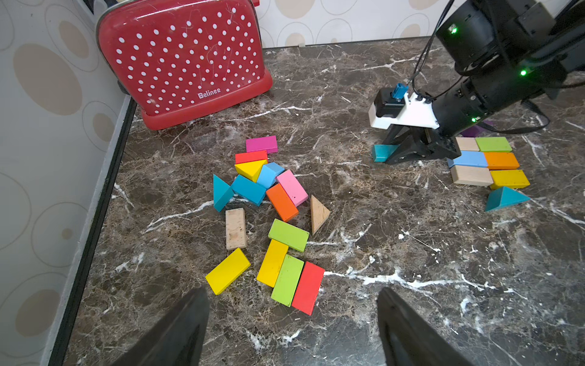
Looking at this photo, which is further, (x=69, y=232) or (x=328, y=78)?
(x=328, y=78)

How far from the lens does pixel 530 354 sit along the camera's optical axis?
269mm

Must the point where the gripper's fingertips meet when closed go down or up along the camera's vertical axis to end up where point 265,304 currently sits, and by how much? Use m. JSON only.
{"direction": "down", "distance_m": 0.115}

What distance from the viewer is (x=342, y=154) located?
40.2cm

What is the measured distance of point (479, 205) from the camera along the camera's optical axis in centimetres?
35.8

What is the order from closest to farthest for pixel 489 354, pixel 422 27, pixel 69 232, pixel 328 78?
pixel 489 354, pixel 69 232, pixel 328 78, pixel 422 27

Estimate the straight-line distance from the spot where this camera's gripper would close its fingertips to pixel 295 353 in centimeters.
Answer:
24.0

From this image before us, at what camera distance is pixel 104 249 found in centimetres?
33.1

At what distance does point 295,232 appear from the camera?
323mm

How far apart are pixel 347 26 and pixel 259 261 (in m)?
0.60

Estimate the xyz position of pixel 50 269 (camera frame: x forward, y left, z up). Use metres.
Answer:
(0.329, 0.388, -0.132)

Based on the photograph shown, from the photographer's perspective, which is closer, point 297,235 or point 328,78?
point 297,235

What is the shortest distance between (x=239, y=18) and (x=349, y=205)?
345mm

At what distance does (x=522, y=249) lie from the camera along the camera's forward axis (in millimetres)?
325

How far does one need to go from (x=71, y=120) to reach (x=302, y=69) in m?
0.49

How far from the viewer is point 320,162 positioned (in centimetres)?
39.5

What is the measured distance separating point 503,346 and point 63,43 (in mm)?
858

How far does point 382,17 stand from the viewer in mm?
550

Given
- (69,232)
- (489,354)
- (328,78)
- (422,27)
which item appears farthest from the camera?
(422,27)

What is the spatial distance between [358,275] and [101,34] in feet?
1.62

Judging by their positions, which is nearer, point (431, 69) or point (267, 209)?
point (267, 209)

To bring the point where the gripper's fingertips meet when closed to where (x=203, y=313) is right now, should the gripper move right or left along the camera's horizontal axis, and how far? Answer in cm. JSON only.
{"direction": "left", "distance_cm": 3.9}

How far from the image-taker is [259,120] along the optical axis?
44.1 cm

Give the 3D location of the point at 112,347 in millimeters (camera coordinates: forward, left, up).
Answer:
(277, 242, -210)

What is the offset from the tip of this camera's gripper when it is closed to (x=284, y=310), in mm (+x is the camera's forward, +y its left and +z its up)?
(197, 8, -120)

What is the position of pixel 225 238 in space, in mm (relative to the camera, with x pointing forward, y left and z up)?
(336, 106, -85)

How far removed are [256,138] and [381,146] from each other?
0.25 meters
